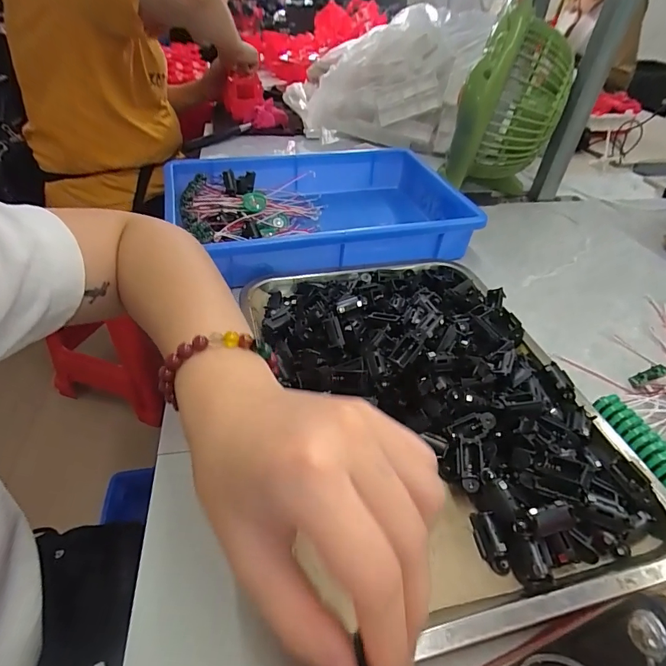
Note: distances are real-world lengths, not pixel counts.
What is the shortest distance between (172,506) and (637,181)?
3.160ft

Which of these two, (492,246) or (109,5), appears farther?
(109,5)

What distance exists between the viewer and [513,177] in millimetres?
657

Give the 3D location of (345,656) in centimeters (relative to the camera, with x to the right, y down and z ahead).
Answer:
(0.4, 10.9, 14.0)

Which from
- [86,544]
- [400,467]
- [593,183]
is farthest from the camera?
[593,183]

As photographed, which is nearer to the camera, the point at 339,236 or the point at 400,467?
the point at 400,467

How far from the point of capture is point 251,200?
0.520 metres

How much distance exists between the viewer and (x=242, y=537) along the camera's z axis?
0.485 feet

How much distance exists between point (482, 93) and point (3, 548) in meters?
0.650

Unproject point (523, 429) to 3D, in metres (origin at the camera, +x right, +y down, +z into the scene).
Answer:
(0.130, 0.066, 0.284)

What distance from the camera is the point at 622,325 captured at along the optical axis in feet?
1.465

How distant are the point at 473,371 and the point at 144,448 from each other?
4.056 feet

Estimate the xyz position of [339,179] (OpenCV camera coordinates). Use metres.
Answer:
(0.010, -0.237, 0.643)

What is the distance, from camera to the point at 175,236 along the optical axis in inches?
11.85

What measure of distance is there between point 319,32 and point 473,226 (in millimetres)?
1249

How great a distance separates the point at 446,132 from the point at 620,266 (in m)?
0.398

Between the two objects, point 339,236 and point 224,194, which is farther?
point 224,194

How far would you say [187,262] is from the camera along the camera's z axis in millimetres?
280

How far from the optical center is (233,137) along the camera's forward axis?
82.3 cm

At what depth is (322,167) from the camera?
2.031 feet

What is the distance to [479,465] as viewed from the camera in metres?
0.281

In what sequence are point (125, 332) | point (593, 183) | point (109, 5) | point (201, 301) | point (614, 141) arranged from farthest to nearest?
point (125, 332)
point (614, 141)
point (593, 183)
point (109, 5)
point (201, 301)

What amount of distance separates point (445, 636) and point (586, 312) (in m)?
0.376
